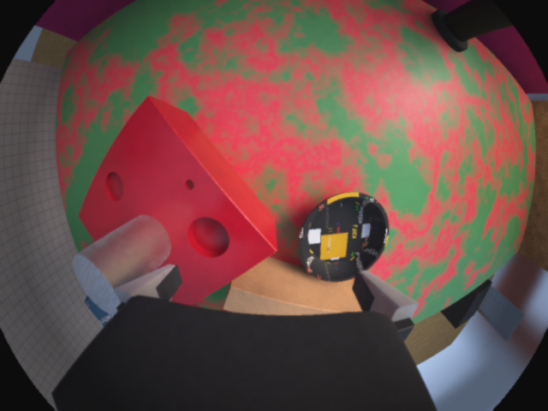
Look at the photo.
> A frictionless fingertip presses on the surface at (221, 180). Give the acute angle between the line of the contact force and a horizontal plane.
0°
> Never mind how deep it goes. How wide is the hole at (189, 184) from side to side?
0.3 inches
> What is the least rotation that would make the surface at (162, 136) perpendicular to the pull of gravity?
0°
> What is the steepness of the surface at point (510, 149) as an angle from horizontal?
0°
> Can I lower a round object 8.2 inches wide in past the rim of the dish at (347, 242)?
No
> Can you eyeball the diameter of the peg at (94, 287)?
1.7 inches
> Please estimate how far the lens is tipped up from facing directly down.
16°
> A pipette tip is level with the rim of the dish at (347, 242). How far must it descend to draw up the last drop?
0.8 inches
